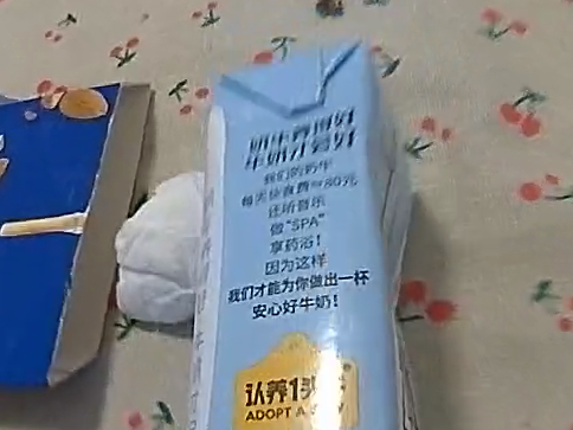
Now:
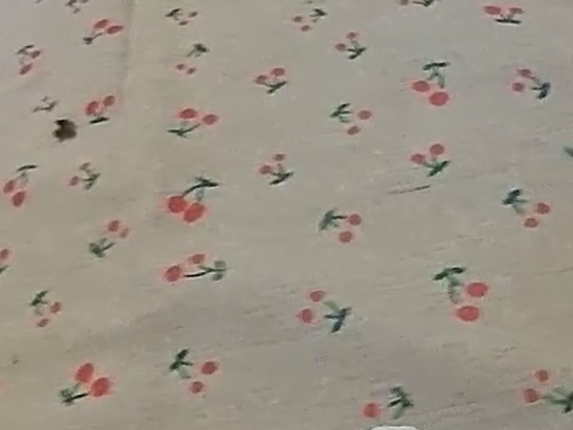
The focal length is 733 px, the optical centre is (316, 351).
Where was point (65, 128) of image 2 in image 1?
[328, 4]
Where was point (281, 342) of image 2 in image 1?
out of view
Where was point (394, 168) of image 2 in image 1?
out of view
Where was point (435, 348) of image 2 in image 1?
out of view
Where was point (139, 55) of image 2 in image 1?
out of view
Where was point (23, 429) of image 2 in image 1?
hidden
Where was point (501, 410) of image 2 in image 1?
out of view
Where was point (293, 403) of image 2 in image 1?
out of view
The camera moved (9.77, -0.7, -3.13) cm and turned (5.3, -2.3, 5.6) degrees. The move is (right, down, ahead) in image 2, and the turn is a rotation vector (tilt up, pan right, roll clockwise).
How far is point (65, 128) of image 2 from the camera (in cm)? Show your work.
In image 1: (328, 4)
Lens distortion: too large to triangulate
Depth by eye ≈ 25.6 cm
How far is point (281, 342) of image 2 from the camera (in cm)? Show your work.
In image 1: out of view, so can't triangulate
Depth by eye ≈ 19.7 cm
